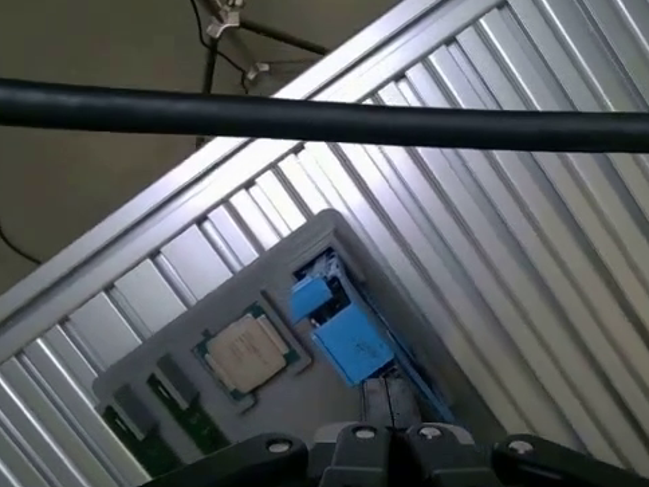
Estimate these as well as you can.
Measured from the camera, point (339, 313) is 0.192 m away.
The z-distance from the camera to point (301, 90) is 0.347 m.
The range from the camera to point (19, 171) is 1.219 m.
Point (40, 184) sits 1.216 m from the camera.
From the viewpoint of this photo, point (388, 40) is 0.345 m away.
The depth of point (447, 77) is 0.343 m.
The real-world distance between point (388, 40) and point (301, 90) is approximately 0.065 m.
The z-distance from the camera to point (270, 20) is 1.177 m.
